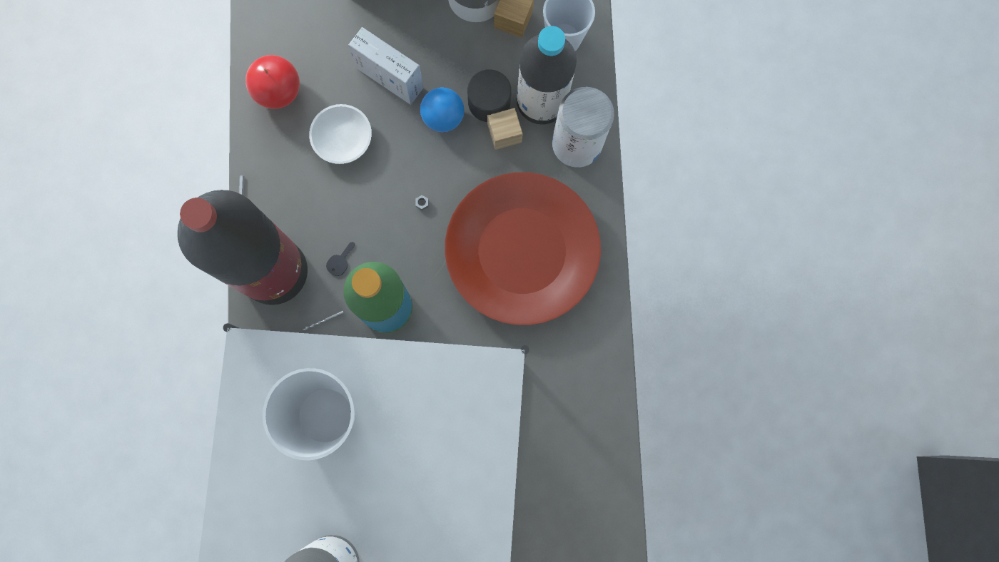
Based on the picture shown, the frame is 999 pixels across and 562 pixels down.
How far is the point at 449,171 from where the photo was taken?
1183 mm

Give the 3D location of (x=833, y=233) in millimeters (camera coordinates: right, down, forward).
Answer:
(734, -104, 1985)

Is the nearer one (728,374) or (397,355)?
(397,355)

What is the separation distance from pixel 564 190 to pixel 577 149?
0.222 feet

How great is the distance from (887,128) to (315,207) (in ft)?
4.660

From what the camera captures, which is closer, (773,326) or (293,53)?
(293,53)

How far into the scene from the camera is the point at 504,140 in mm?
1161

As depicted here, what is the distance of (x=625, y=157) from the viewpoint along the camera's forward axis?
2008mm

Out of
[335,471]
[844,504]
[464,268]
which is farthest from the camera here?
[844,504]

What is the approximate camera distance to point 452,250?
3.754 feet

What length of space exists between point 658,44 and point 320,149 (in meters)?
1.121

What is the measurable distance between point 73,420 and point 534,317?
1236mm

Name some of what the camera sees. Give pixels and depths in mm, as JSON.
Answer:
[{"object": "box", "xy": [386, 65], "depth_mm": 1125}, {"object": "cylinder", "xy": [488, 93], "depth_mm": 1155}]

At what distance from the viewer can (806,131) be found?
79.65 inches

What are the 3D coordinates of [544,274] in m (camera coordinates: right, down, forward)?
(0.057, -0.009, 1.158)

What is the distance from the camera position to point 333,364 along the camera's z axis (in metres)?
0.962

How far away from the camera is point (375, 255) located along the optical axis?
3.817ft

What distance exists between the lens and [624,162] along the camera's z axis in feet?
6.581
